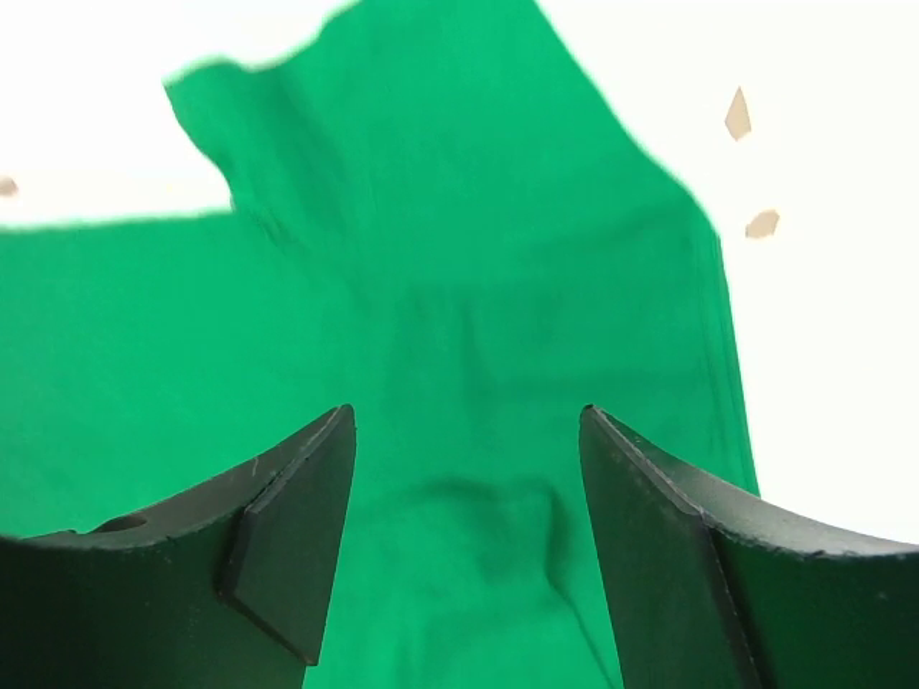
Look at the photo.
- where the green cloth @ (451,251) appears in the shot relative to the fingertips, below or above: above
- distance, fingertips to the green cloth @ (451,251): 11.7 cm
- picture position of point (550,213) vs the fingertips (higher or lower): higher
